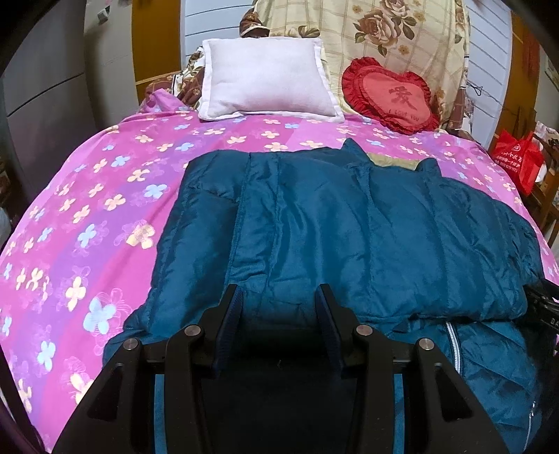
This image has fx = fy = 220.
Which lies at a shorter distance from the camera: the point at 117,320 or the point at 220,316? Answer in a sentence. The point at 220,316 is nearer.
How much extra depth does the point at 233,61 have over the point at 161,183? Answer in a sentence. I'd say 198 mm.
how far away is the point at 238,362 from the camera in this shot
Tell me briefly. Around 112 mm.
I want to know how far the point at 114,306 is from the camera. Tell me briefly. Close to 148 mm.
